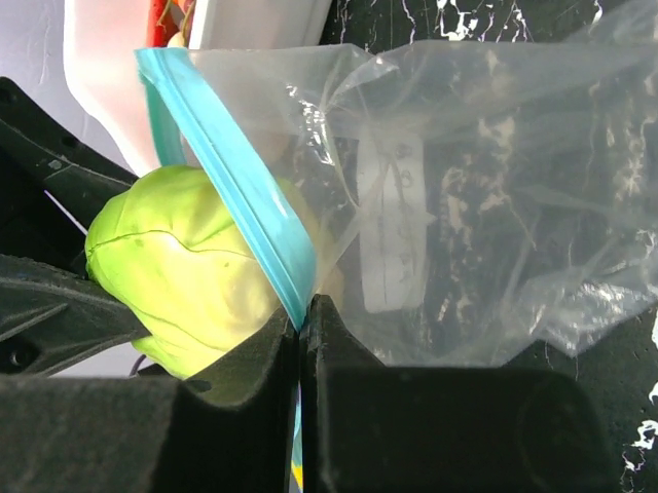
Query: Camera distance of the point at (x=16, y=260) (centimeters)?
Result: Around 15.9 cm.
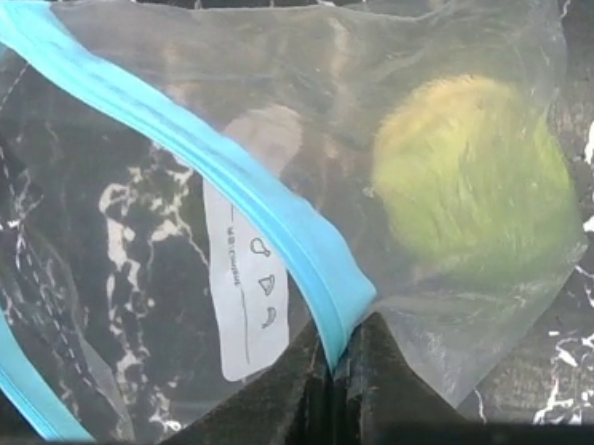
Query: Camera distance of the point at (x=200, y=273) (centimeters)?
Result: Around 42.1 cm.
